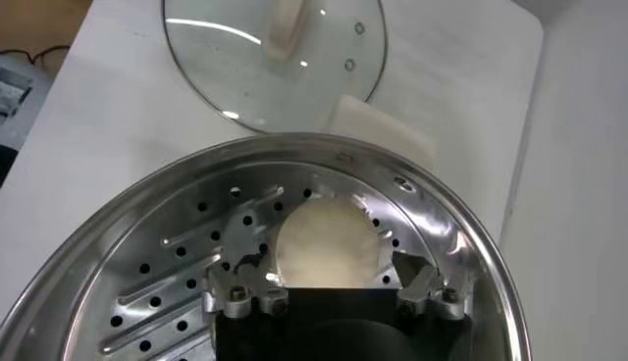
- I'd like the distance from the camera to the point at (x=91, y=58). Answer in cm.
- Approximately 34.5 centimeters.
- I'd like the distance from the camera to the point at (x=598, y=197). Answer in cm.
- Around 37.3 centimeters.
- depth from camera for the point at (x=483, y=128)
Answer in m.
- I'd estimate 0.480 meters.
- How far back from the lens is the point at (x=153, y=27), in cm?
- I'd estimate 36.3 centimeters.
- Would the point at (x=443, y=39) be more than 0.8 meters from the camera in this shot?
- No.
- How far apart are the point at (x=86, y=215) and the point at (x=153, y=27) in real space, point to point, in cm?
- Around 21.9 centimeters, point to point.
